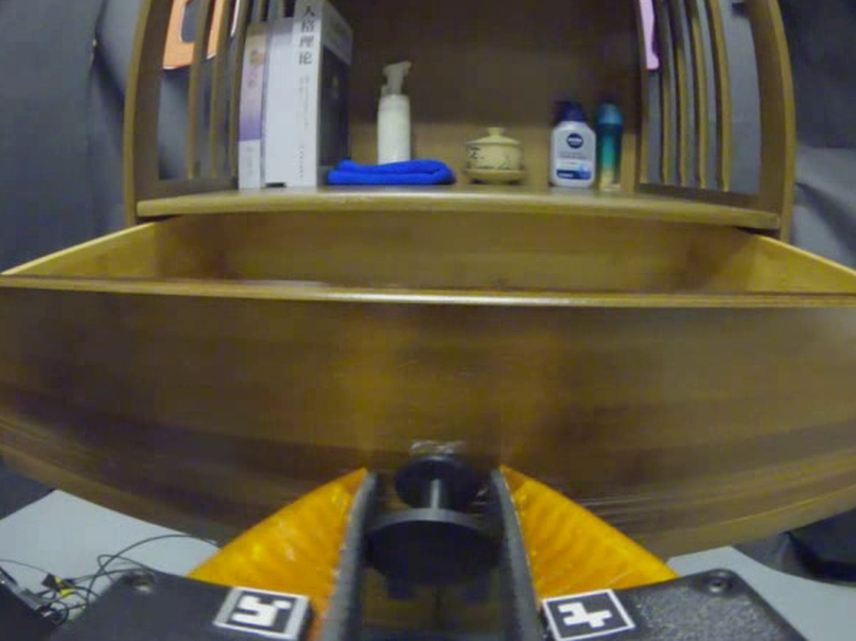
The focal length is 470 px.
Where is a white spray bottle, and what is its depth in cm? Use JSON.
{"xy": [391, 114], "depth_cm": 58.1}
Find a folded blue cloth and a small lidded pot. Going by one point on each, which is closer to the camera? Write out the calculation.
Folded blue cloth: pixel (389, 175), depth ≈ 50.8 cm
Small lidded pot: pixel (495, 156), depth ≈ 56.7 cm
Comparison: 50.8 < 56.7
Closer to the camera: folded blue cloth
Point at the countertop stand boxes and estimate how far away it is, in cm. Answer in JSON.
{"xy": [299, 96], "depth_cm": 46.9}
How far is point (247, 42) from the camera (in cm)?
45.4
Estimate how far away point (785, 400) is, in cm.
13.6
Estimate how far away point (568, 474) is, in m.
0.14
